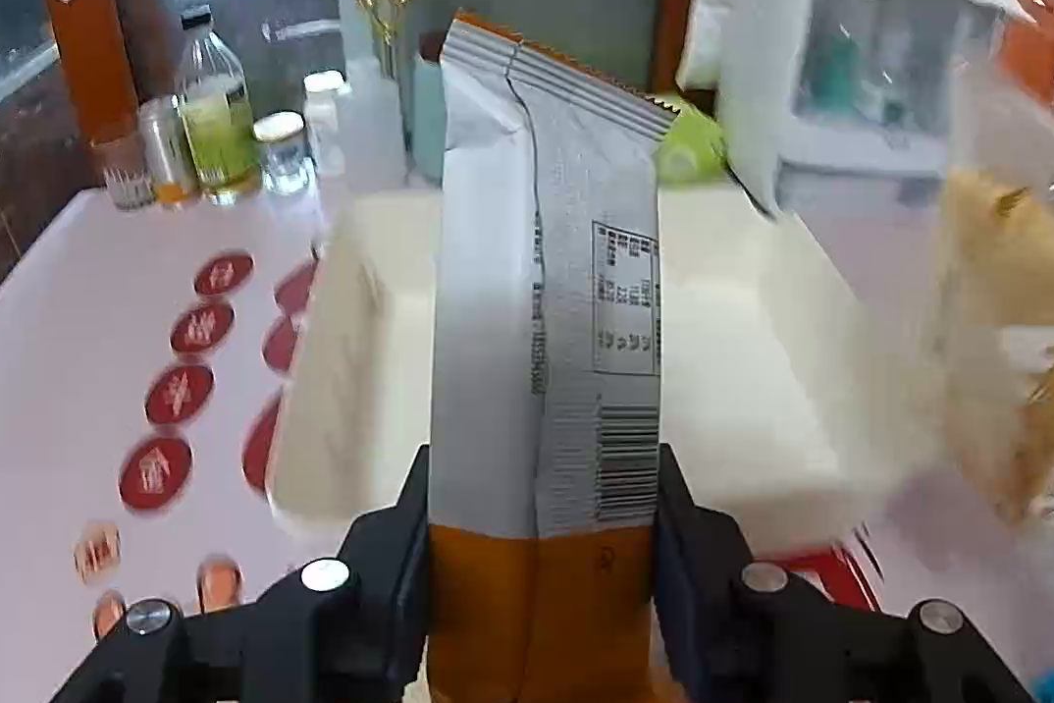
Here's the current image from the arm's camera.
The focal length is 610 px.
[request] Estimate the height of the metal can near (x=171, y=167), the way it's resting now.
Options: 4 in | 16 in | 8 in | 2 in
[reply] 4 in
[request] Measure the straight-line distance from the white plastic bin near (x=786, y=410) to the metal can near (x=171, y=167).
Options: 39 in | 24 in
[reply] 24 in
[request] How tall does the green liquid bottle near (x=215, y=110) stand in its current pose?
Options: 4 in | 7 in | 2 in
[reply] 7 in
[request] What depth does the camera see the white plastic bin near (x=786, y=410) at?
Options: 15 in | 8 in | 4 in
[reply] 15 in
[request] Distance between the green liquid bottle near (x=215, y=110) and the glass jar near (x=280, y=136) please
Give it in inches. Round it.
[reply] 3 in
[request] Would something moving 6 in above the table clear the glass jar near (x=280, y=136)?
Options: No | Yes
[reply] Yes
